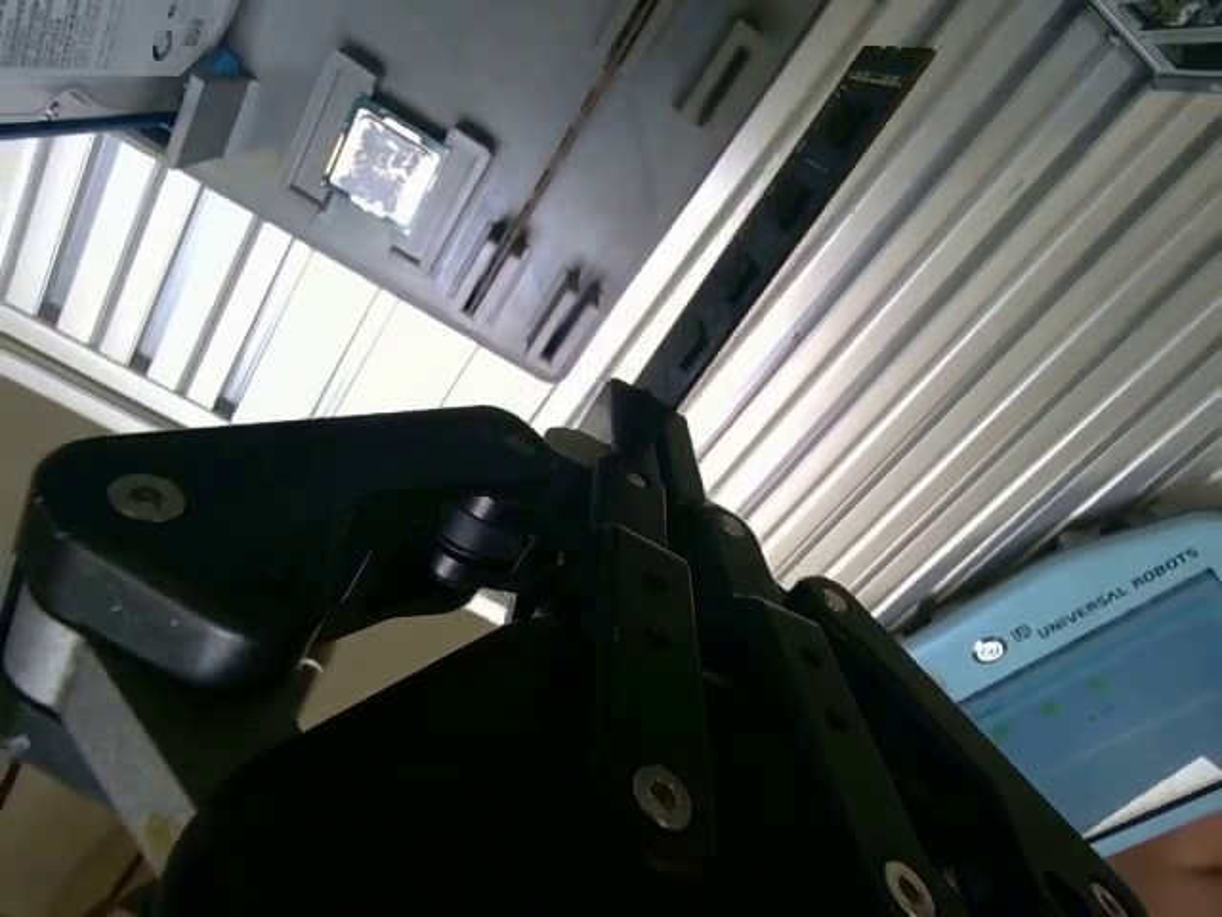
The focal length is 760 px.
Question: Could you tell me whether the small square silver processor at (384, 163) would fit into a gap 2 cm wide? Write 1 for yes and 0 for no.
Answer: 0

